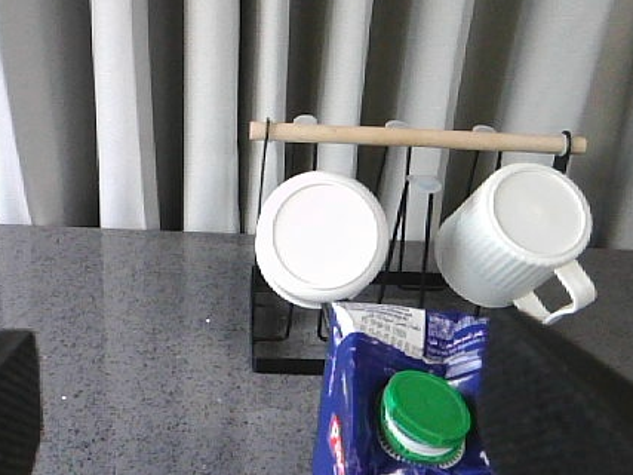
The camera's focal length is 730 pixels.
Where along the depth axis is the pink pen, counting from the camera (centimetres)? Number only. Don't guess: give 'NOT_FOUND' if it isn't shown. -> NOT_FOUND
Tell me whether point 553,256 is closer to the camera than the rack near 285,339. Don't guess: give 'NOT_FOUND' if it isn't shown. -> Yes
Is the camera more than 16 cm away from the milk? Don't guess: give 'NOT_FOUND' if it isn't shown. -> Yes
